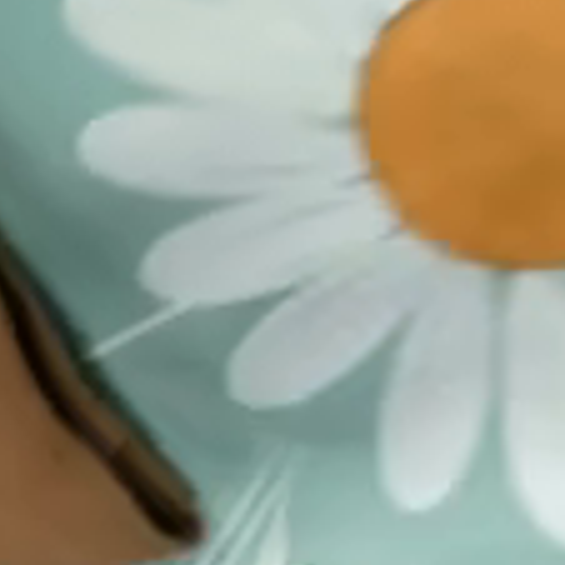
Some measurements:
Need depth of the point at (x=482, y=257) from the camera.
169 millimetres
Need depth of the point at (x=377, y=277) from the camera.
175 millimetres
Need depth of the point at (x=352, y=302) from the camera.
179 millimetres
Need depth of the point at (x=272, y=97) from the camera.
168 millimetres
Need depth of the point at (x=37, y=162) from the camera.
185 millimetres
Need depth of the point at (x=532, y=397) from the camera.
176 millimetres
